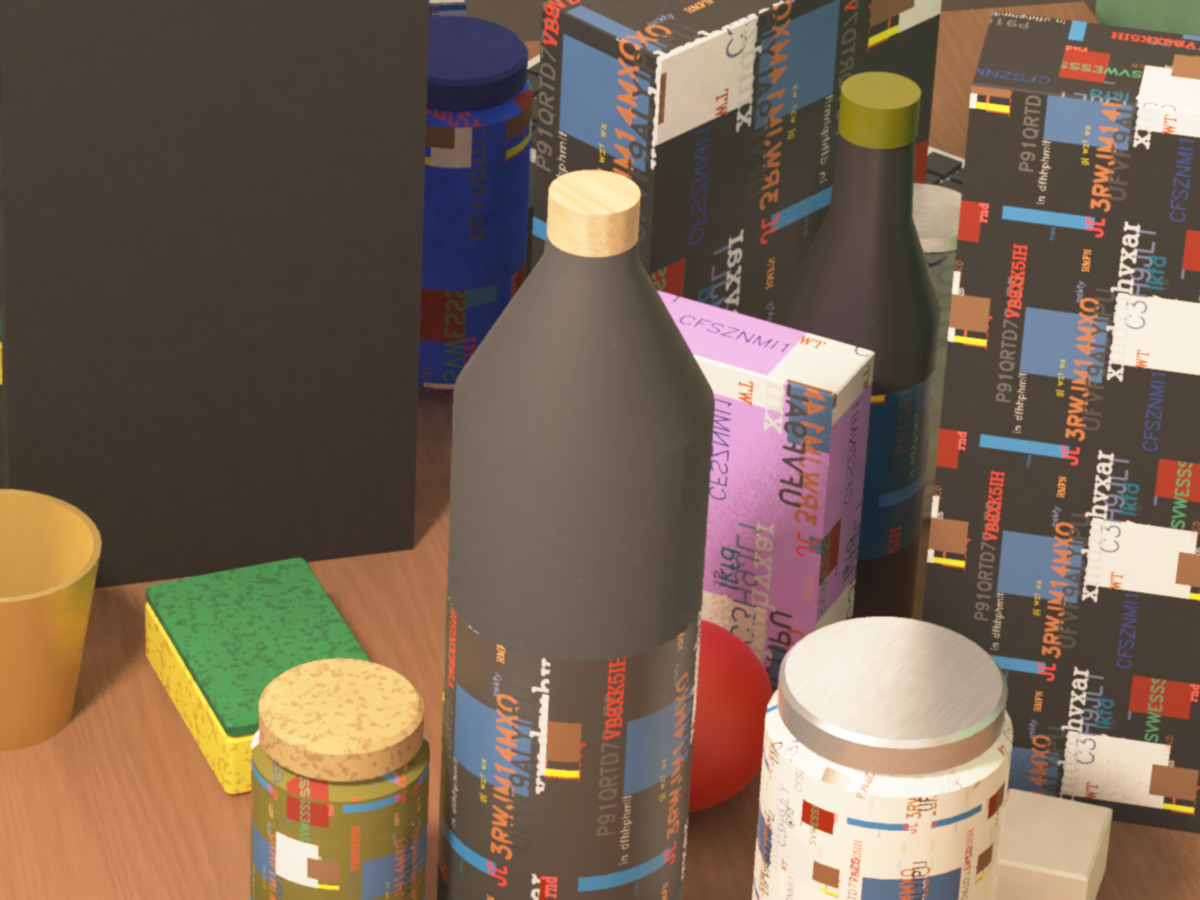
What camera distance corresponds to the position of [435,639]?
6.517ft

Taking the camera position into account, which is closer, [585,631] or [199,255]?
[585,631]

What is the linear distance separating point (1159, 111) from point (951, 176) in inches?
21.58

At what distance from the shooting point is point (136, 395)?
1965 mm

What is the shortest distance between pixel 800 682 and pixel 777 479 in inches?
5.88

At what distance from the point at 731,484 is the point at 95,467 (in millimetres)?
262

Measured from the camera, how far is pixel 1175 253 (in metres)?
1.773

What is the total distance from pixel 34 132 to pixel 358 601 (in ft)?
0.795

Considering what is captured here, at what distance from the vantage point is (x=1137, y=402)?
180.7 centimetres

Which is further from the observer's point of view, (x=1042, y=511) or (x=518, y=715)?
(x=1042, y=511)

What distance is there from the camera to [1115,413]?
1811mm

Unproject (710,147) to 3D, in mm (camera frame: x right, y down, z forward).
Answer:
(43, -118, 1965)

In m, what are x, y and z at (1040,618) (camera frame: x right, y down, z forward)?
(0.162, 0.062, 1.862)

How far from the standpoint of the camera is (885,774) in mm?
1725

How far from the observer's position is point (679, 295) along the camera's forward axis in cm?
198.9

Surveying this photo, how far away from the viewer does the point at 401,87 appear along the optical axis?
1927mm

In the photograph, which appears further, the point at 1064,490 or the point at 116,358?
the point at 116,358
